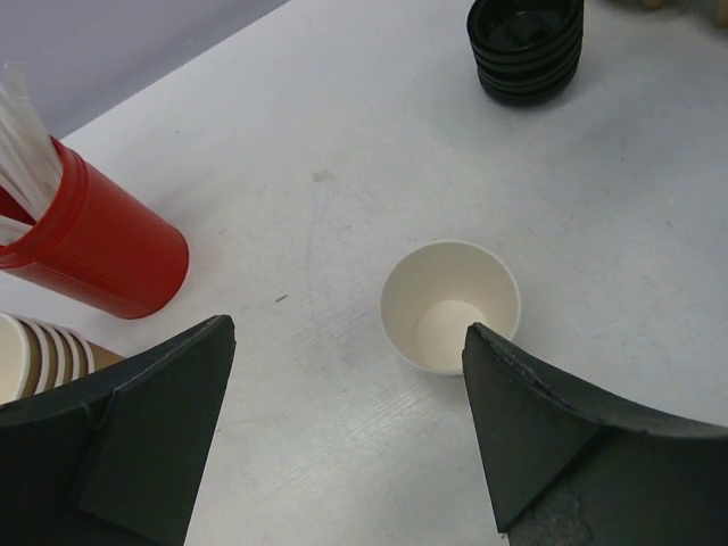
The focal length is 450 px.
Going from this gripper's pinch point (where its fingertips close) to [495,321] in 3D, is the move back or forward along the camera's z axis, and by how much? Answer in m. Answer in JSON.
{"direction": "forward", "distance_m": 0.183}

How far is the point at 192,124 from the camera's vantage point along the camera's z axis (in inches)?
20.18

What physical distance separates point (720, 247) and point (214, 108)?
0.508m

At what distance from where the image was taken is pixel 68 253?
324mm

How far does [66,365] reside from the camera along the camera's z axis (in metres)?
0.299

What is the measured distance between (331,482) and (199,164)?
353mm

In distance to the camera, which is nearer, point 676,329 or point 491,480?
point 491,480

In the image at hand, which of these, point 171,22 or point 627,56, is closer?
point 627,56

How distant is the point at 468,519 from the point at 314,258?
0.244 metres

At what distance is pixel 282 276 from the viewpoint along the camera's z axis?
415 millimetres

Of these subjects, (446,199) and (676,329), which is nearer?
(676,329)

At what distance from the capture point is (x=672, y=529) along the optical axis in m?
0.053

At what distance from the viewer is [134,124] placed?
53.6cm

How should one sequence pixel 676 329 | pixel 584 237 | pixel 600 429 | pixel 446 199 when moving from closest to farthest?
pixel 600 429, pixel 676 329, pixel 584 237, pixel 446 199

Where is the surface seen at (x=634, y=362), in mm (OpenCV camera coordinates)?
(199, 61, 324)

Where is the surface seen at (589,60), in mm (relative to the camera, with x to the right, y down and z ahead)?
(219, -208, 424)

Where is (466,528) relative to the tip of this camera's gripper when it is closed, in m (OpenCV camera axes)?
(0.079, 0.158, 0.161)

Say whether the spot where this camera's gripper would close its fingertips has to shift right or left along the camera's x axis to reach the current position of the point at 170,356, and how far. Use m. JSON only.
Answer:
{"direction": "left", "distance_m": 0.040}

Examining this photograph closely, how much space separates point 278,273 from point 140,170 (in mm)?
229

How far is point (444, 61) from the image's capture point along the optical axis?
0.463 meters

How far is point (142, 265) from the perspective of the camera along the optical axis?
0.387 metres

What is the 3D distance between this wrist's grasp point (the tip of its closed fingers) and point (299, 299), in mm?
258

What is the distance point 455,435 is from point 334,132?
1.026ft

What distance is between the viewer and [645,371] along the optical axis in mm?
320

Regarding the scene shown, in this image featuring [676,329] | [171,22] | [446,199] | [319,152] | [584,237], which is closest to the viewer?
[676,329]

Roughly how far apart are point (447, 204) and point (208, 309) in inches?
9.52

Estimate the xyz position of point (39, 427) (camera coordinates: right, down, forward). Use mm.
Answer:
(-45, 21, 62)
